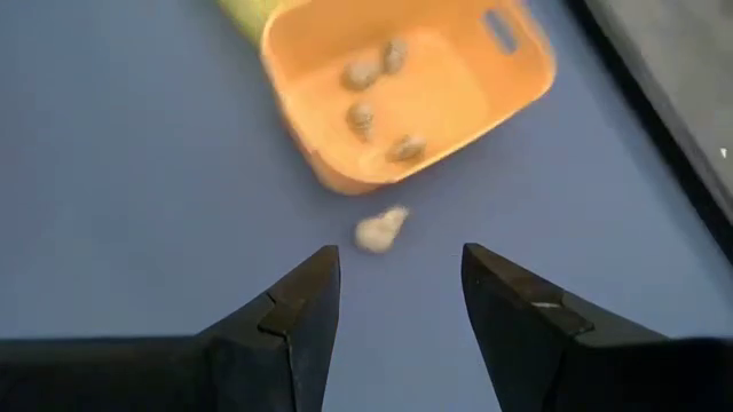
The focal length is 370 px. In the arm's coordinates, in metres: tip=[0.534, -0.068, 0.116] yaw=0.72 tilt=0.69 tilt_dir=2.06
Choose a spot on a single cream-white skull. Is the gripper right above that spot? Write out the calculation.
Single cream-white skull: at (381, 229)
Spot straight below the gripper: (346, 295)
Gap right in the image ~ 0.018 m
Gap up in the image ~ 0.035 m
Image right, in the arm's axes = (cos(yaw), sin(yaw)) = (cos(0.72), sin(0.72)) = (0.752, 0.659)
Image up, in the arm's axes = (-sin(yaw), cos(yaw)) = (-0.659, 0.752)
Move = gap right * image right + gap up * image up = 0.018 * (0.752, 0.659) + 0.035 * (-0.659, 0.752) = (-0.010, 0.038) m
Goal = tip + move = (0.534, -0.068) + (-0.010, 0.038) = (0.524, -0.030) m
Length of the move = sqrt((-0.010)**2 + 0.038**2) = 0.039 m
Lined up (within 0.02 m)? 0.039 >= 0.02, so no
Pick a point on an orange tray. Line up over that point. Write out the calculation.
Orange tray: at (446, 115)
Spot straight below the gripper: (346, 295)
Gap right in the image ~ 0.068 m
Gap up in the image ~ 0.123 m
Image right, in the arm's axes = (cos(yaw), sin(yaw)) = (cos(0.72), sin(0.72)) = (0.752, 0.659)
Image up, in the arm's axes = (-sin(yaw), cos(yaw)) = (-0.659, 0.752)
Move = gap right * image right + gap up * image up = 0.068 * (0.752, 0.659) + 0.123 * (-0.659, 0.752) = (-0.030, 0.137) m
Goal = tip + move = (0.534, -0.068) + (-0.030, 0.137) = (0.504, 0.069) m
Length of the move = sqrt((-0.030)**2 + 0.137**2) = 0.140 m
Lined up to begin with (within 0.02 m)? 0.140 >= 0.02, so no
